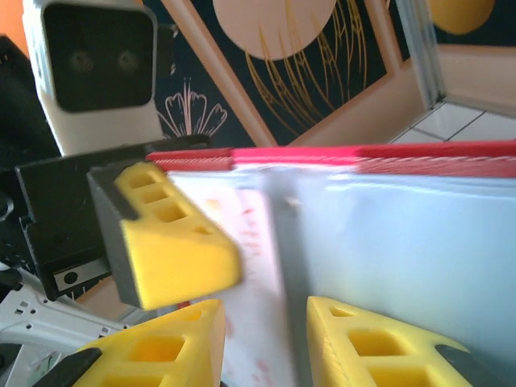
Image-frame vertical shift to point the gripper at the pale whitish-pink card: down
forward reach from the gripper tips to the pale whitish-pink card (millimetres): 7
